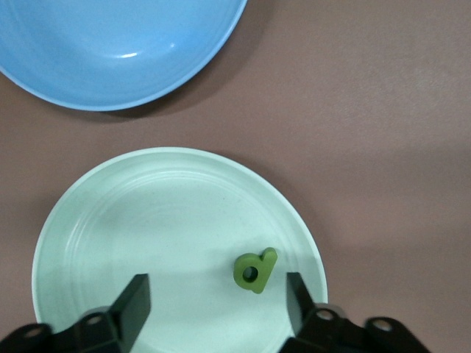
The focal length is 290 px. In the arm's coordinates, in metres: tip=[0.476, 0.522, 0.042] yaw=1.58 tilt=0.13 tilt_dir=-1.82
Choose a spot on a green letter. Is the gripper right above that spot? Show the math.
Green letter: at (254, 270)
Spot straight below the gripper: (228, 256)
Error right in the picture ≈ 0.018 m
Error up in the picture ≈ -0.009 m
Picture right, in the arm's axes = (cos(yaw), sin(yaw)) = (cos(1.58), sin(1.58)) = (-0.009, 1.000)
Picture up, in the arm's axes = (-sin(yaw), cos(yaw)) = (-1.000, -0.009)
Move = error right * picture right + error up * picture up = 0.018 * (-0.009, 1.000) + (-0.009) * (-1.000, -0.009) = (0.009, 0.018) m
New position = tip + move = (0.476, 0.522) + (0.009, 0.018) = (0.485, 0.540) m
Length of the move = sqrt(0.009^2 + 0.018^2) = 0.02012 m
Lined up (within 0.02 m)? 0.02012 >= 0.02, so no
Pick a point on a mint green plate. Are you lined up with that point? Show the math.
Mint green plate: at (147, 220)
Spot straight below the gripper: (228, 256)
Error right in the picture ≈ -0.060 m
Error up in the picture ≈ 0.025 m
Picture right, in the arm's axes = (cos(yaw), sin(yaw)) = (cos(1.58), sin(1.58)) = (-0.009, 1.000)
Picture up, in the arm's axes = (-sin(yaw), cos(yaw)) = (-1.000, -0.009)
Move = error right * picture right + error up * picture up = -0.060 * (-0.009, 1.000) + 0.025 * (-1.000, -0.009) = (-0.024, -0.060) m
New position = tip + move = (0.476, 0.522) + (-0.024, -0.060) = (0.452, 0.462) m
Length of the move = sqrt((-0.024)^2 + (-0.060)^2) = 0.065 m
Lined up (within 0.02 m)? 0.065 >= 0.02, so no
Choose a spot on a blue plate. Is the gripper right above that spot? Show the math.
Blue plate: at (110, 44)
Spot straight below the gripper: (228, 256)
Error right in the picture ≈ -0.081 m
Error up in the picture ≈ 0.151 m
Picture right, in the arm's axes = (cos(yaw), sin(yaw)) = (cos(1.58), sin(1.58)) = (-0.009, 1.000)
Picture up, in the arm's axes = (-sin(yaw), cos(yaw)) = (-1.000, -0.009)
Move = error right * picture right + error up * picture up = -0.081 * (-0.009, 1.000) + 0.151 * (-1.000, -0.009) = (-0.150, -0.082) m
New position = tip + move = (0.476, 0.522) + (-0.150, -0.082) = (0.326, 0.440) m
Length of the move = sqrt((-0.150)^2 + (-0.082)^2) = 0.171 m
Lined up (within 0.02 m)? 0.171 >= 0.02, so no
